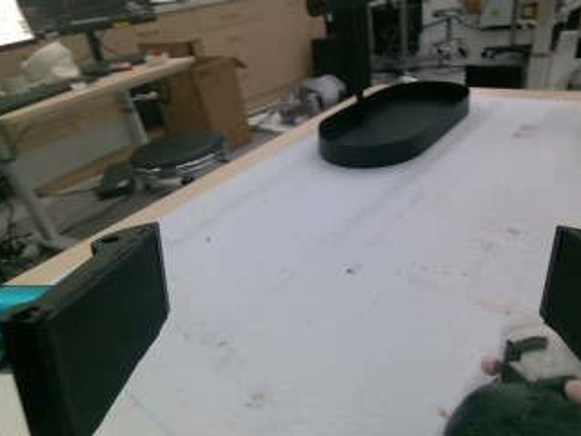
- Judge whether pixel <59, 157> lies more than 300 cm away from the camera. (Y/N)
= N
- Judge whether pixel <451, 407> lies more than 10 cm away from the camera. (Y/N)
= Y
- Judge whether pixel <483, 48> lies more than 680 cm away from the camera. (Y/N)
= N
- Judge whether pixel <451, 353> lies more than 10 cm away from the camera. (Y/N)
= Y
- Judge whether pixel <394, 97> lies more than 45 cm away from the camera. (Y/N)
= Y
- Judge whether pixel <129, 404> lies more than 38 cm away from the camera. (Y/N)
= N
